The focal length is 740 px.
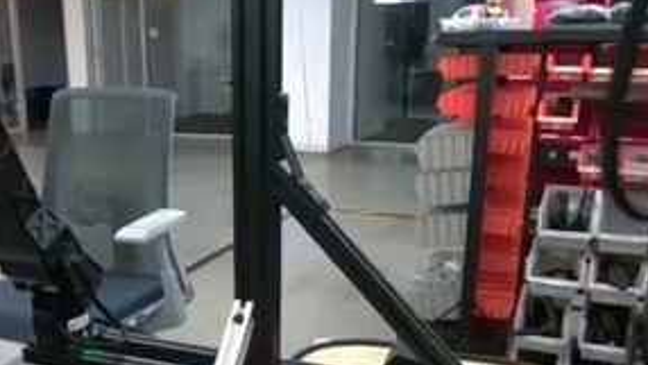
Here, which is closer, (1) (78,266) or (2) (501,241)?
(1) (78,266)

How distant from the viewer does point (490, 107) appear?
2565 mm

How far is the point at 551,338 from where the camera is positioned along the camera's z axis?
2.283 m

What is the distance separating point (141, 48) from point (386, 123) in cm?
192.6

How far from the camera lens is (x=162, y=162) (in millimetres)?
2237

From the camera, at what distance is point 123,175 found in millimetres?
2269

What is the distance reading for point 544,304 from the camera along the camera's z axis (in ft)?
7.658

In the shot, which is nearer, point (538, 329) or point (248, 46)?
point (248, 46)

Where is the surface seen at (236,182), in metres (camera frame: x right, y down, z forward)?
(-0.080, 0.001, 0.661)

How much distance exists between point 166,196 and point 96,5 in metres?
3.779

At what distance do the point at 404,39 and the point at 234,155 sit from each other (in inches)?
202.86

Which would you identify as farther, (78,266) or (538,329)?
(538,329)

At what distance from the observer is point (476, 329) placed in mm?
2594

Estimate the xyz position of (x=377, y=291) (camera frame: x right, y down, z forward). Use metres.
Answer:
(0.046, 0.097, 0.652)

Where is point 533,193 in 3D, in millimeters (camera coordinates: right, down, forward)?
(673, 45, 2469)

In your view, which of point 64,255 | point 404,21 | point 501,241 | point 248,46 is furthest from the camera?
point 404,21

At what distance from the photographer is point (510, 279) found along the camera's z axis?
249.8 centimetres

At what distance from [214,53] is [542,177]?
3.495 meters

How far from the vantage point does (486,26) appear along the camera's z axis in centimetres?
257.9

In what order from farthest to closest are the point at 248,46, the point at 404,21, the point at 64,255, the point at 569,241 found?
the point at 404,21, the point at 569,241, the point at 64,255, the point at 248,46

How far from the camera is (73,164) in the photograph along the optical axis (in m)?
2.341

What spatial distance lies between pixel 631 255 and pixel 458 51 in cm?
94.2

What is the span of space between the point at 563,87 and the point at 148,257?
1389mm
